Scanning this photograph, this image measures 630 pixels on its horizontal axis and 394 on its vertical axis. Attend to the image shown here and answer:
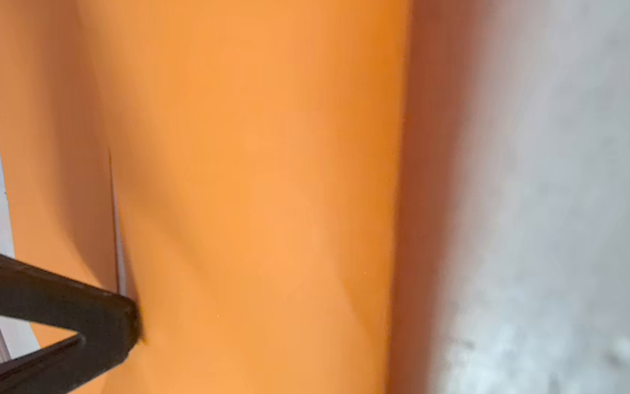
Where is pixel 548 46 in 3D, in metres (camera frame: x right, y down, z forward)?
(0.019, -0.011, 0.046)

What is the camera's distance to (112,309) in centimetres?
13.8

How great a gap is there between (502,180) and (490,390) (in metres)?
0.022

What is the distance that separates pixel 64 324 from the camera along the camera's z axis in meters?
0.131

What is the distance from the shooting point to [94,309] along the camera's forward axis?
0.444 feet

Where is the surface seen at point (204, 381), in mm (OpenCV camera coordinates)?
(-26, 41, 111)

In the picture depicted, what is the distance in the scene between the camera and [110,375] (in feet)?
0.505

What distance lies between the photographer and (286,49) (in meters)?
0.064

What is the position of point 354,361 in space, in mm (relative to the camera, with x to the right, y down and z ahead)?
(6, 23, 72)

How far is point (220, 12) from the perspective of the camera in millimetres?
71

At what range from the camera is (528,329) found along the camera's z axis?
51mm

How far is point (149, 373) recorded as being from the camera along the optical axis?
0.140 meters

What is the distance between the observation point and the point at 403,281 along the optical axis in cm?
6.4
